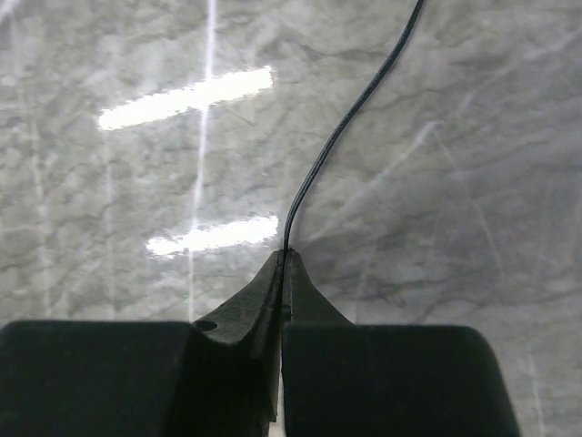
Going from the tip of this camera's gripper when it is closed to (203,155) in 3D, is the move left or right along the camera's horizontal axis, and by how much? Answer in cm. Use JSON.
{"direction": "left", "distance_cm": 3.2}

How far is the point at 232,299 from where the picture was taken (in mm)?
95

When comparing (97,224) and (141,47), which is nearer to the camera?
(141,47)

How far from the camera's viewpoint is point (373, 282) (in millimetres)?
149

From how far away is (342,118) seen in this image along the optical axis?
5.13 inches

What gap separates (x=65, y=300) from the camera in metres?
0.177

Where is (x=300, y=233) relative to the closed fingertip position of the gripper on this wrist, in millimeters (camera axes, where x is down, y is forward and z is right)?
(-12, -2, 6)

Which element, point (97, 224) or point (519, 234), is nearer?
point (519, 234)

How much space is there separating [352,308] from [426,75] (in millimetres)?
96

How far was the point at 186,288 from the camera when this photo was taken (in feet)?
0.537

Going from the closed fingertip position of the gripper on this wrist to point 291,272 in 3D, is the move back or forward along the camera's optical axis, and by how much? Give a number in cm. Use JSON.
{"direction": "back", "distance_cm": 3.2}

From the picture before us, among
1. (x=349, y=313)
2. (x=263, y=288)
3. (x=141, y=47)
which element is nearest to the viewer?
(x=263, y=288)

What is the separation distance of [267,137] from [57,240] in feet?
0.372

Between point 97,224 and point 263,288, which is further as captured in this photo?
point 97,224

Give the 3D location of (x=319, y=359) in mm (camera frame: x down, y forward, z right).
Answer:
(13, 32, 2)

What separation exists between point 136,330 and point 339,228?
0.376 feet

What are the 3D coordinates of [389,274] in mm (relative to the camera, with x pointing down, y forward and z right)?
(24, 147, 38)

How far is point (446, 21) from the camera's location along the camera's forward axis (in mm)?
116

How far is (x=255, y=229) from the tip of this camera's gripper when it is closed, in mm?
18

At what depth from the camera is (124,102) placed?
140 mm

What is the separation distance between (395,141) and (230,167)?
6.4cm

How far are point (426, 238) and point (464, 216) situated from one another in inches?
0.64

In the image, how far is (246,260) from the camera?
15.4 cm

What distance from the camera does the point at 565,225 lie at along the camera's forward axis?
131 millimetres

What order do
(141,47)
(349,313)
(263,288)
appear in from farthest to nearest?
1. (349,313)
2. (141,47)
3. (263,288)

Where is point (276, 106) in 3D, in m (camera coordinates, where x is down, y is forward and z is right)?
(-0.041, 0.132, -0.008)

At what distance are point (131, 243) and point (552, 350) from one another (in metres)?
0.187
